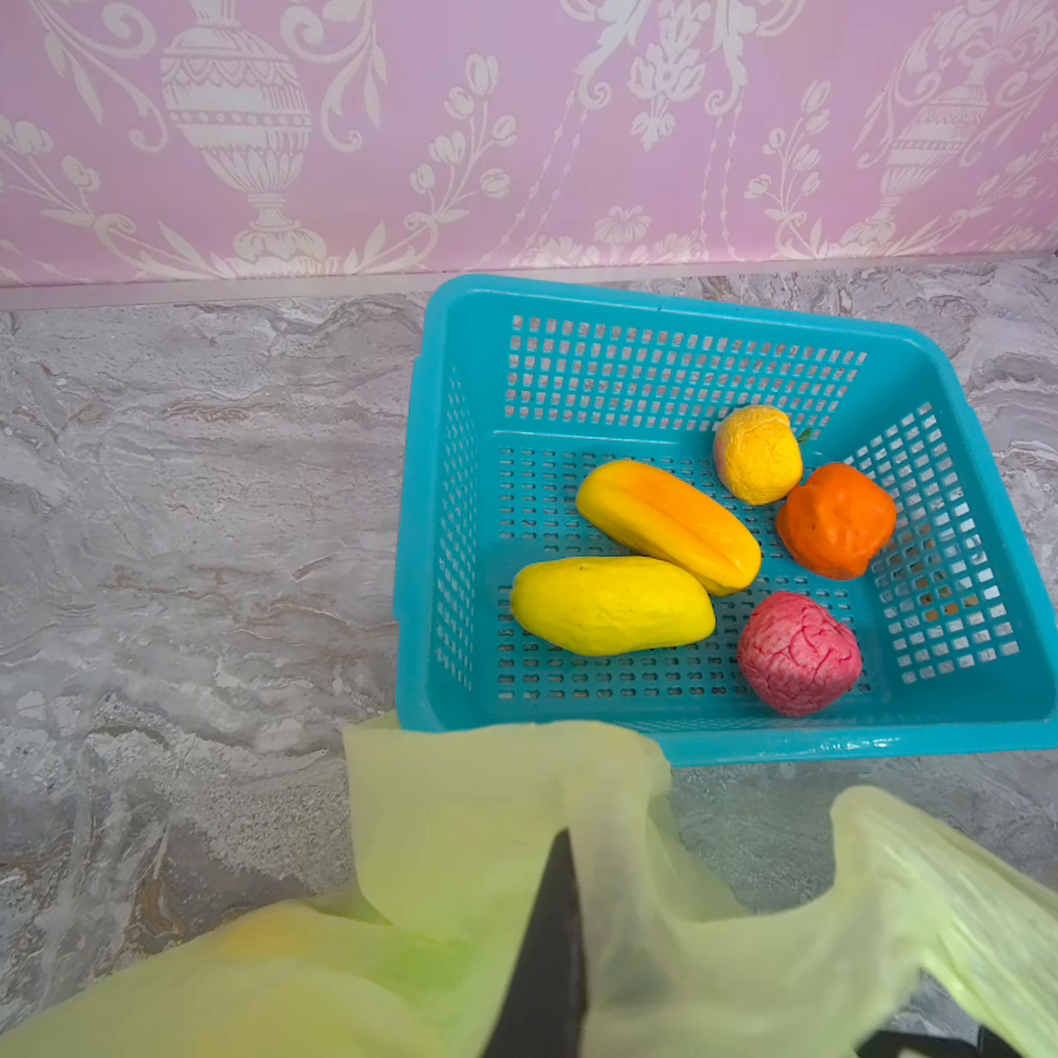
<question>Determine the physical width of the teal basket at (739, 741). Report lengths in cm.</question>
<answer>~35.7 centimeters</answer>
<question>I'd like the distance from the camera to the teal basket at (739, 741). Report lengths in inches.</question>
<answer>~10.6 inches</answer>
